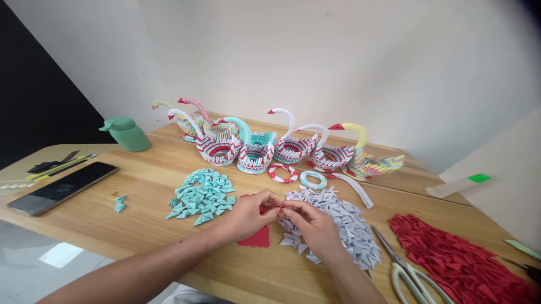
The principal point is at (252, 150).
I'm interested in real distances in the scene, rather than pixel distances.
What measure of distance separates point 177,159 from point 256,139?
30.0cm

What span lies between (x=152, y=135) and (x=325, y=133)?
640 mm

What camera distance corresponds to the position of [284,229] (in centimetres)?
29.3

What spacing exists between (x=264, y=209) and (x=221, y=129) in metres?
0.405

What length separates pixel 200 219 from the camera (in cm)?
28.6

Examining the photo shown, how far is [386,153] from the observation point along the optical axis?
26.33 inches

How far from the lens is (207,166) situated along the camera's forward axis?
43.8cm

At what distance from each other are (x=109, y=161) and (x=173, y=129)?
0.284 metres

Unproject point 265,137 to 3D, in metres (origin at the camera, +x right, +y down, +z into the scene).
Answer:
(0.050, -0.070, 0.521)

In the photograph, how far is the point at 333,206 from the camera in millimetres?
343

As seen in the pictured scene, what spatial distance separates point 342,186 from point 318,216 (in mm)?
272

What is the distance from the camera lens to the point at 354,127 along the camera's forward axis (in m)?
0.394

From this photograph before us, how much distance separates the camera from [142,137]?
43.8 cm

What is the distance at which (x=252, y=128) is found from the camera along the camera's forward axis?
30.76 inches

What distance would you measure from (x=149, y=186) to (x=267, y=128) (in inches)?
25.57

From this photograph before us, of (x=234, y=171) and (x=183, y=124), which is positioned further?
(x=183, y=124)

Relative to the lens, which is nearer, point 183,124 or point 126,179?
point 126,179

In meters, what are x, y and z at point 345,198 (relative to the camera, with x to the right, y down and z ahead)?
(0.272, 0.184, 0.389)

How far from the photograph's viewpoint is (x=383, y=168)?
0.408m

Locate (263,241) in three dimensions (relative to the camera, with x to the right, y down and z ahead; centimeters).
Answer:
(2.3, 24.2, 26.9)
